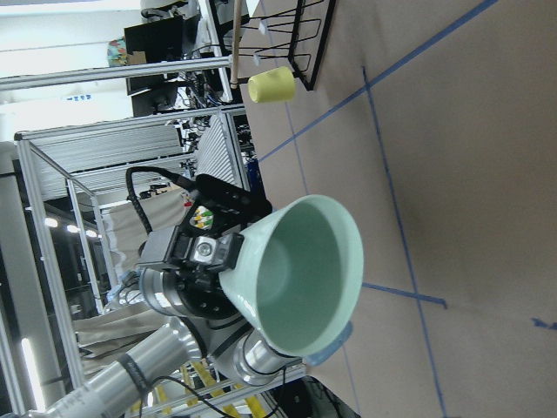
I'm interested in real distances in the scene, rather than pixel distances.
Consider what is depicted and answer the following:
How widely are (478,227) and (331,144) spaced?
1.413 feet

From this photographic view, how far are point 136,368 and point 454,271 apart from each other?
0.502 m

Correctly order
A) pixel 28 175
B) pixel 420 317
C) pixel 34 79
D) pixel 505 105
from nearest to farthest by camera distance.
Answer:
pixel 505 105
pixel 420 317
pixel 34 79
pixel 28 175

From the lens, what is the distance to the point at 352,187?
2.872 feet

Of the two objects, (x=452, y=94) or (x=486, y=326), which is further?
(x=486, y=326)

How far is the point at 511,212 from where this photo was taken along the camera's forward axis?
51.2cm

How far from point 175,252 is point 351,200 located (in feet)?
2.132

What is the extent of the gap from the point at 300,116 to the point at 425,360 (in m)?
0.639

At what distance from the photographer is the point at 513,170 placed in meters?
0.494

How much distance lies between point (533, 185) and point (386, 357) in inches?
22.15

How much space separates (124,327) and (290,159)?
4.183 ft

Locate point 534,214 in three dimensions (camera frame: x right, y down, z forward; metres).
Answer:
(0.305, 0.008, 0.480)

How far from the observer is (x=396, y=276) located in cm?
79.3

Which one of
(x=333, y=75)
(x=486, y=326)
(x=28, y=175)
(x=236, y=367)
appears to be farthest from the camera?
(x=28, y=175)

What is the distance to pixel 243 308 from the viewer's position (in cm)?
25.7

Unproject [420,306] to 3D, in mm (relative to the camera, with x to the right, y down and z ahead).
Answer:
(258, 180, 736)

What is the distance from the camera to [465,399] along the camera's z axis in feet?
2.217

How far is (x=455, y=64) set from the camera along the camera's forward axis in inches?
21.30

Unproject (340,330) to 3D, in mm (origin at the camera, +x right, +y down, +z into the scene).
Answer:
(42, 85, 278)

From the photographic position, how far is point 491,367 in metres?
0.603

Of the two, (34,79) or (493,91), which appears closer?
(493,91)

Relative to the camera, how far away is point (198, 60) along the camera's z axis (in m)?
1.439
